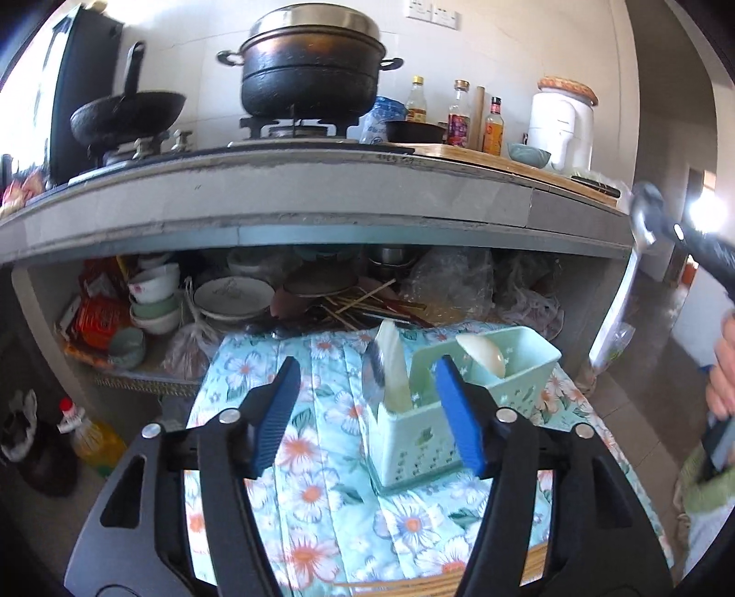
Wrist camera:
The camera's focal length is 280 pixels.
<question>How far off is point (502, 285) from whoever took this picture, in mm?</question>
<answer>737 millimeters, roughly.</answer>
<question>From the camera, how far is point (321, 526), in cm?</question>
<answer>19.9 centimeters.</answer>
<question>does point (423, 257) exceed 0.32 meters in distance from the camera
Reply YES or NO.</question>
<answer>YES</answer>
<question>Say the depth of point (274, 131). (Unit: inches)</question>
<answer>Roughly 18.3 inches from the viewpoint.</answer>
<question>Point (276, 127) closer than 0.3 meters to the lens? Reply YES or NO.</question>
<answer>NO</answer>
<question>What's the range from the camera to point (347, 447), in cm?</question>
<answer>Approximately 28.7 centimeters.</answer>
